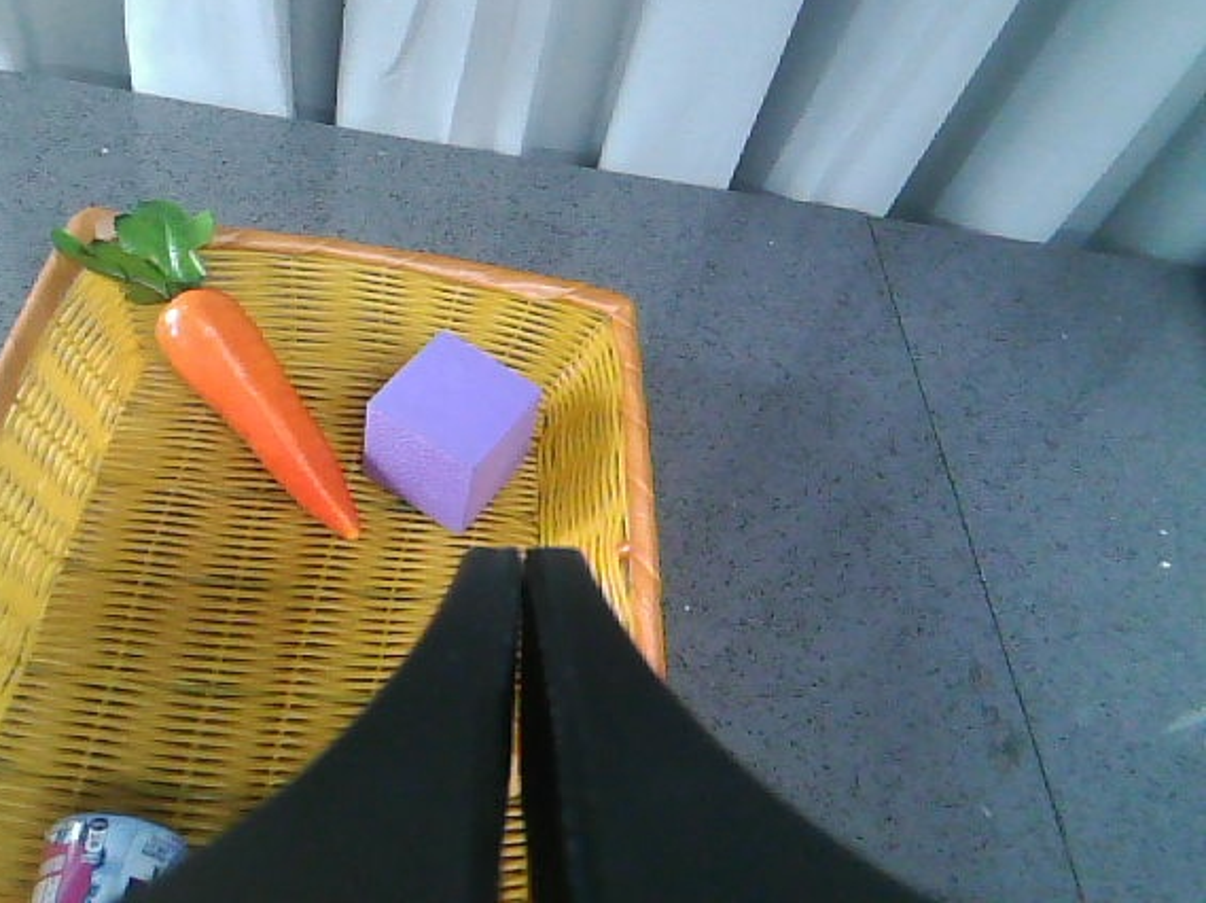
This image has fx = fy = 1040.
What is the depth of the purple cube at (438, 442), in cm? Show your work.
True size ~ 7.9 cm
Endpoints: (403, 496), (494, 358)
Size in pixels = sqrt((494 - 403)**2 + (496 - 358)**2) = 165 px
Depth = focal length * true size / size in pixels = 1040 * 7.9 / 165 = 49.8 cm
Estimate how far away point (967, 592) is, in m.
0.563
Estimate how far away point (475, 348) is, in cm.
50.5
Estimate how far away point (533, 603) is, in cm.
9.7
